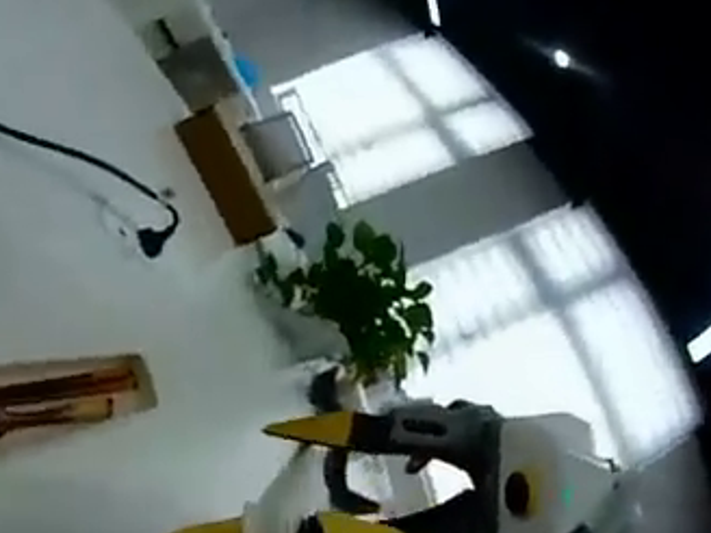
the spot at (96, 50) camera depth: 55.5 cm
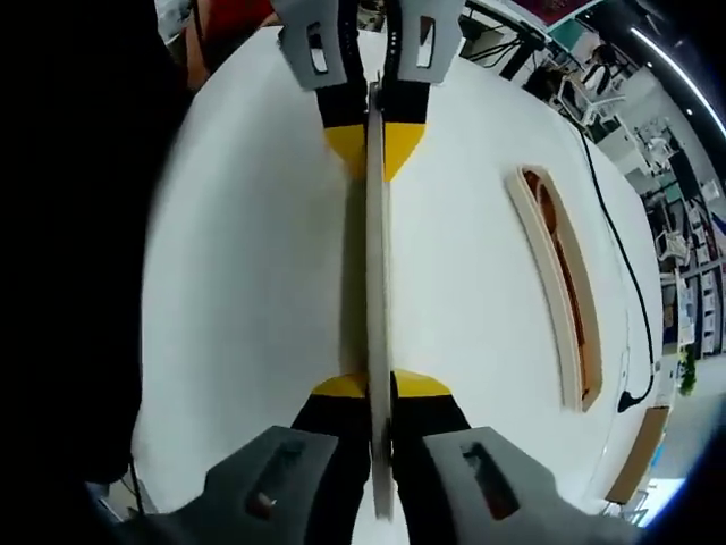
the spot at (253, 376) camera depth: 10.9 cm
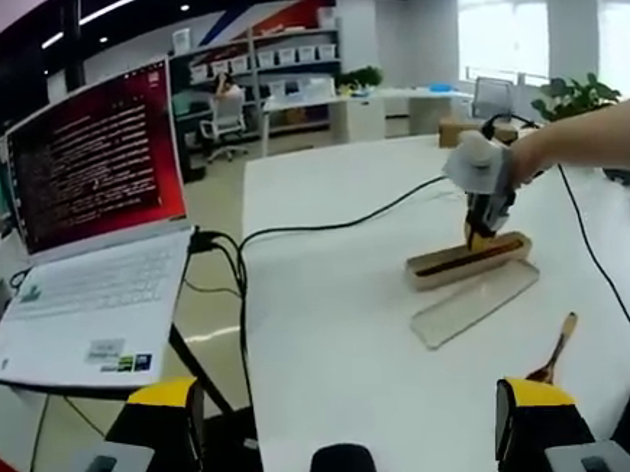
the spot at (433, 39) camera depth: 401.7 cm
